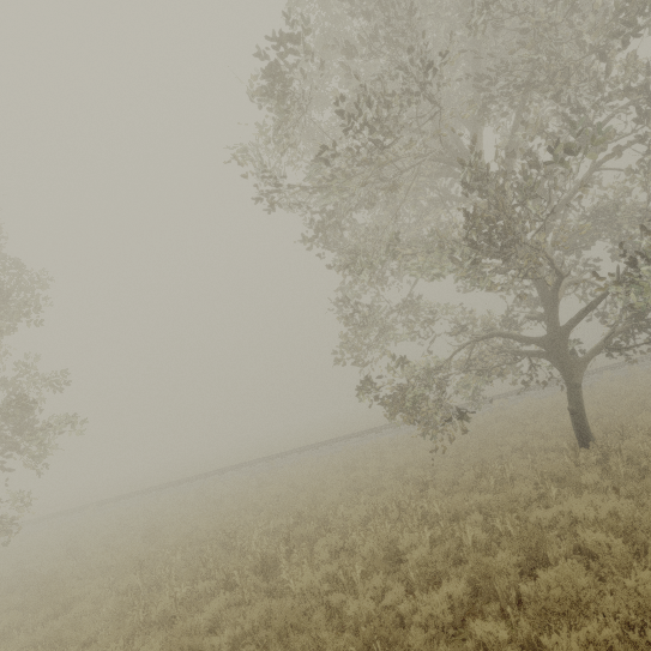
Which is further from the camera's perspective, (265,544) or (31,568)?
(31,568)

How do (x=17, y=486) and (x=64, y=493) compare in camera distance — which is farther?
(x=17, y=486)

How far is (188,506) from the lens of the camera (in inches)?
700

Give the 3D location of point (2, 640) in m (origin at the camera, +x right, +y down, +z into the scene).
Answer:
(-7.52, 7.39, 8.76)

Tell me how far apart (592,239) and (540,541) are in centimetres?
1123

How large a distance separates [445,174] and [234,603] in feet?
43.5

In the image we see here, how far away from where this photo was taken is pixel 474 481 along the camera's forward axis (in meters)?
11.3

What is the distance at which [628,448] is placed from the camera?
9.88 meters

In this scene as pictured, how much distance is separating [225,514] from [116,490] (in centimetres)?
2717

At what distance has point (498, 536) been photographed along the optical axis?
726 cm

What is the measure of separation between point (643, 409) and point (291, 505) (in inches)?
533

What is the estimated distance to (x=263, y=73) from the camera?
29.0 ft

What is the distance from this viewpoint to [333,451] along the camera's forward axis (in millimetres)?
23661

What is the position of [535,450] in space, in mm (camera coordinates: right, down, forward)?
(6798, 4073, 12076)

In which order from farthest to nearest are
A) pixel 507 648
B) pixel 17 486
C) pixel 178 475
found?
1. pixel 17 486
2. pixel 178 475
3. pixel 507 648

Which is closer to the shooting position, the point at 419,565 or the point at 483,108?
the point at 419,565

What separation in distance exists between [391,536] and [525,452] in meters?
6.84

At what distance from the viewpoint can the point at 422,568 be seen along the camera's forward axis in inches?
259

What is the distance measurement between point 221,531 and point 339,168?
1105cm

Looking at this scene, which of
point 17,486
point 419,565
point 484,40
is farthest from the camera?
point 17,486

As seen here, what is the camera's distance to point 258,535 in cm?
1093

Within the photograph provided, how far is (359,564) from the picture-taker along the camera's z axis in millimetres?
6989
